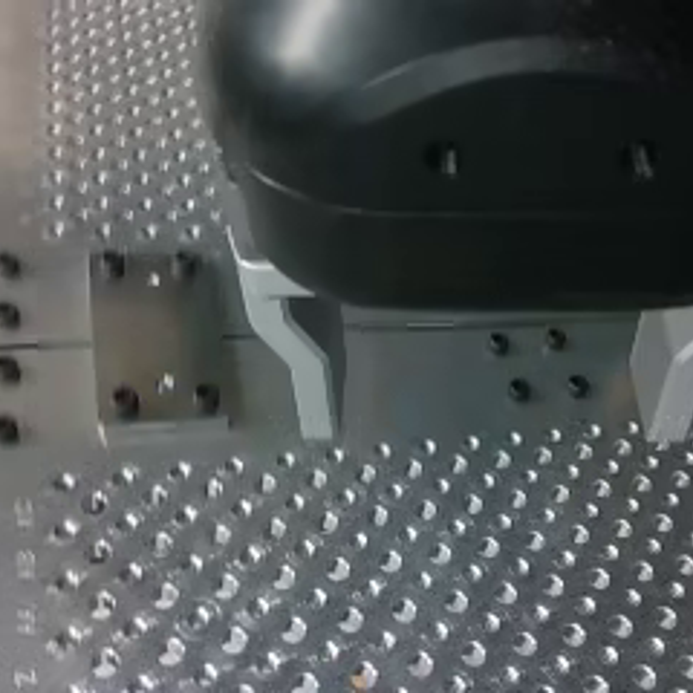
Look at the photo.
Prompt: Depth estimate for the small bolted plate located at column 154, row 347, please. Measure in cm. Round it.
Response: 36 centimeters

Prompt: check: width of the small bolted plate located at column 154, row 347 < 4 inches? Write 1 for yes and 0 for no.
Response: 1

